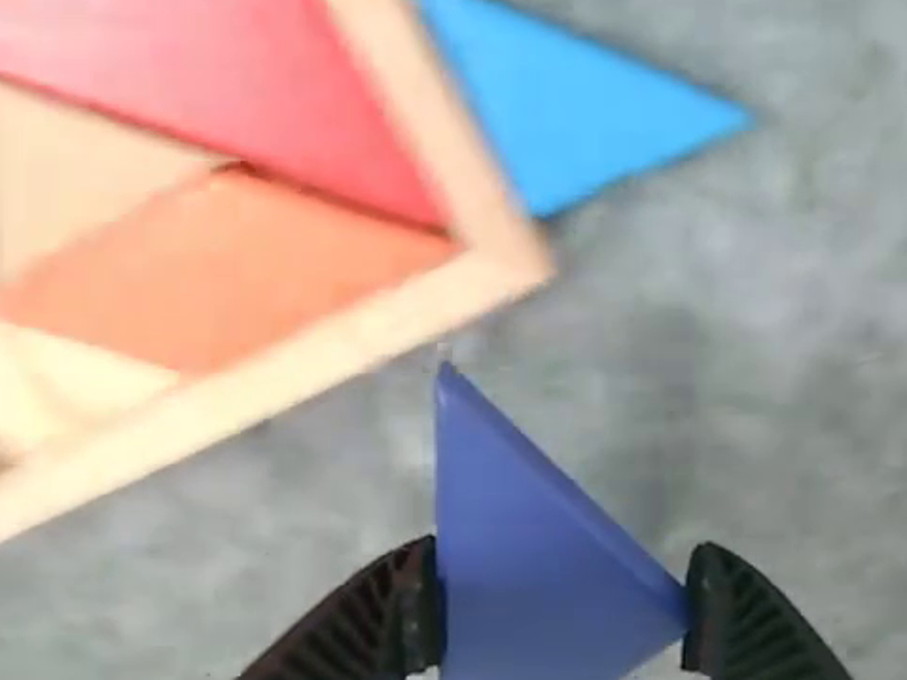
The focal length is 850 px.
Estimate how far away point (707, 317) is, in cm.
14.2
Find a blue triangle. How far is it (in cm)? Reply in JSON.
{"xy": [506, 529], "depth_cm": 11.3}
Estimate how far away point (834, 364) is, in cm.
14.5
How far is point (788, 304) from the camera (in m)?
0.140
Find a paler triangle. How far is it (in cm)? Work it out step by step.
Position in the image: (572, 95)
Endpoints: (518, 196), (585, 39)
Size in pixels = sqrt((585 - 518)**2 + (196 - 39)**2) = 171 px
Actual size ~ 2.3 cm
Distance from the camera = focal length * actual size / size in pixels = 850 * 2.3 / 171 = 11.4 cm
